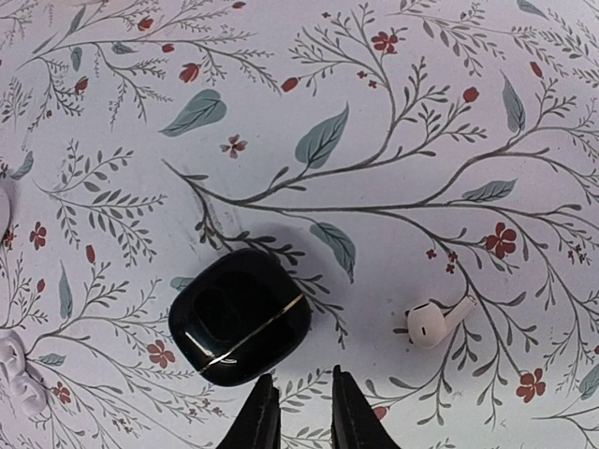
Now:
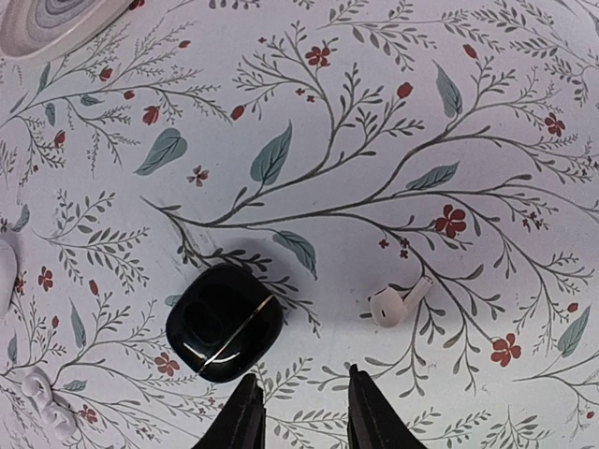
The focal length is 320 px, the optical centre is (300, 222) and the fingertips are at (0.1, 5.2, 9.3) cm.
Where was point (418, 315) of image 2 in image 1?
[454, 338]
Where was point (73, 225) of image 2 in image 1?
[79, 181]
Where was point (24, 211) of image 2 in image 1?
[28, 159]
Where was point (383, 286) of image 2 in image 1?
[424, 301]
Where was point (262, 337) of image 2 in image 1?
[283, 341]
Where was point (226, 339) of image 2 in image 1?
[242, 337]
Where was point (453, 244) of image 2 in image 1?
[500, 266]
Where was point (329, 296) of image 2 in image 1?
[363, 303]
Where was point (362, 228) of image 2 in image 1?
[411, 233]
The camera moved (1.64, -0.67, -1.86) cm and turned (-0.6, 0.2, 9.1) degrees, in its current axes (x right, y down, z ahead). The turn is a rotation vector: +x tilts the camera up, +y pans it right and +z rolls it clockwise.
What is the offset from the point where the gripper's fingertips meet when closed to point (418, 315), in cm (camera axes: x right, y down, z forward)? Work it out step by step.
Match in image 1: (454, 338)
Lens distortion: too large to triangulate
Depth ≈ 13.9 cm
Right of the camera ≈ 5.6 cm
Down from the camera ≈ 4.4 cm
Offset = (right, down, depth) - fingertips = (5.6, 4.4, 13.9) - (0.1, 5.2, 9.3) = (5.5, -0.8, 4.6) cm
Between the fingers? no
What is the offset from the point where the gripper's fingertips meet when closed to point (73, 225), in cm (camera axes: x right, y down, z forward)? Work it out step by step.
Match in image 1: (79, 181)
Lens distortion: too large to triangulate
Depth ≈ 16.1 cm
Right of the camera ≈ -13.8 cm
Down from the camera ≈ 0.2 cm
Offset = (right, down, depth) - fingertips = (-13.8, 0.2, 16.1) - (0.1, 5.2, 9.3) = (-13.9, -5.0, 6.8) cm
Between the fingers? no
